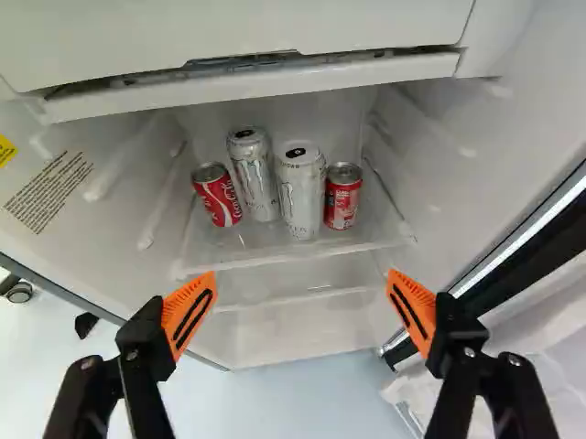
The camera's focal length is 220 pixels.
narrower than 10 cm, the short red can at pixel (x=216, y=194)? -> Yes.
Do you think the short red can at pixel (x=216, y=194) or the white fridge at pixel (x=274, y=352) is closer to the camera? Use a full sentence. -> Of the white fridge at pixel (x=274, y=352) and the short red can at pixel (x=216, y=194), the one nearer the lens is the short red can.
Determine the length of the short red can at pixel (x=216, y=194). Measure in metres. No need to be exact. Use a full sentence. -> The physical length of the short red can at pixel (x=216, y=194) comes to roughly 0.11 m.
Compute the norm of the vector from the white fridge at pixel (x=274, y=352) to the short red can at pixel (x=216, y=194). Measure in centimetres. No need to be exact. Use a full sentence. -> A string stretched from the white fridge at pixel (x=274, y=352) to the short red can at pixel (x=216, y=194) would measure 47 cm.
